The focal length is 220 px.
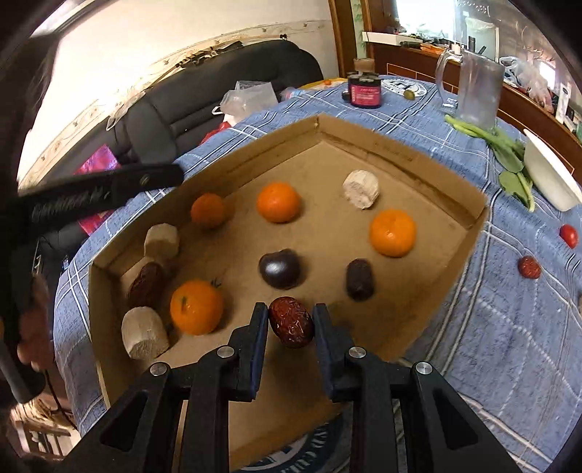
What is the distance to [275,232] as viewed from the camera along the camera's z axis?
177 millimetres

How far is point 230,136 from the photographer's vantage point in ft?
0.939

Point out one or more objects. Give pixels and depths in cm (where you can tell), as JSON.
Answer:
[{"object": "red date", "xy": [291, 321], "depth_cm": 11.0}, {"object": "small tomato", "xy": [569, 235]}, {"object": "dark round fruit", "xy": [279, 268], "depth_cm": 13.5}, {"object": "shallow cardboard box", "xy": [429, 171], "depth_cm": 15.3}]

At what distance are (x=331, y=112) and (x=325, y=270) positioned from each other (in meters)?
0.268

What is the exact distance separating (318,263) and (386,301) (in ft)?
0.175

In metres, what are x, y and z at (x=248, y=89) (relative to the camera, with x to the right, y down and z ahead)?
(-0.131, -0.548, 0.607)

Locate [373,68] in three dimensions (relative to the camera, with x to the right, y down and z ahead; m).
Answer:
(0.135, -0.288, 0.245)

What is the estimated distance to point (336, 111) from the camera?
0.957 ft

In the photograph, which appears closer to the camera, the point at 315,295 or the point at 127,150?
the point at 315,295

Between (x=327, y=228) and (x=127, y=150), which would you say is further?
(x=127, y=150)

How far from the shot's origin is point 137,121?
0.700 metres

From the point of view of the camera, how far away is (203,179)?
0.644ft

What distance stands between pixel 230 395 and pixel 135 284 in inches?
5.04

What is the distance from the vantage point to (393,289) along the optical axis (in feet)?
0.444

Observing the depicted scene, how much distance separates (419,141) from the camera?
0.229 meters

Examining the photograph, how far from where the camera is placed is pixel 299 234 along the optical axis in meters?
0.172

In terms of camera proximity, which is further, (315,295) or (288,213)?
(288,213)

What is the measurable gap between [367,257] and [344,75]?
1462 millimetres
